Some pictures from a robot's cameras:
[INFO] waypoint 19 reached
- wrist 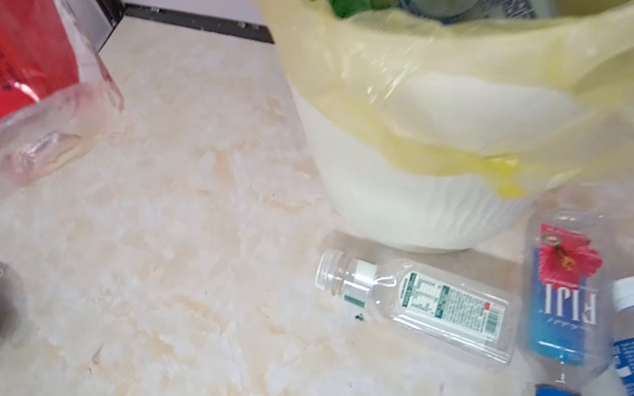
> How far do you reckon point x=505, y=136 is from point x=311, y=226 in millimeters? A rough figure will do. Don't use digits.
Two hundred sixty-five millimetres
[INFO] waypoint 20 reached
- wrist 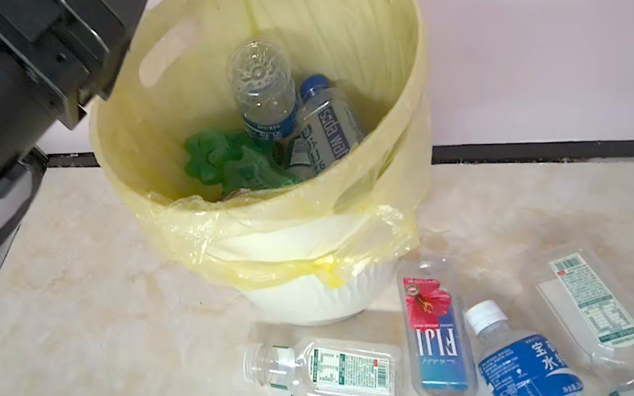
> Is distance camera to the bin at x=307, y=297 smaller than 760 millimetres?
Yep
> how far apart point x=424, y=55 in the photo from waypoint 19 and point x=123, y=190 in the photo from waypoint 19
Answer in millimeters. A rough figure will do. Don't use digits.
Four hundred sixty-four millimetres
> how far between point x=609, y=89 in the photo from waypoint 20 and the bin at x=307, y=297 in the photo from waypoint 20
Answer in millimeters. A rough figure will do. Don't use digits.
Three hundred ninety-seven millimetres
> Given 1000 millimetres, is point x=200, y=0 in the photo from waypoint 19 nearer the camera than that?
Yep
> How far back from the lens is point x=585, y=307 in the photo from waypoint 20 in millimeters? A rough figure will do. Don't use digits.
Four hundred forty-three millimetres
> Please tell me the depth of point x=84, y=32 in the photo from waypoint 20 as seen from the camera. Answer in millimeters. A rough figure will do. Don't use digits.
One hundred forty millimetres
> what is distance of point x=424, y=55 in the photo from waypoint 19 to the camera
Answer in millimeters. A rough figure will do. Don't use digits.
One hundred ninety-two millimetres
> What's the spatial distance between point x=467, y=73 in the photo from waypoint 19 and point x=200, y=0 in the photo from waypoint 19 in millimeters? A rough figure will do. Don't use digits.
Five hundred seventy-eight millimetres
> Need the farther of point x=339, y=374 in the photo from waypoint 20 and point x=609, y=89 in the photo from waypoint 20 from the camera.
Point x=609, y=89 in the photo from waypoint 20
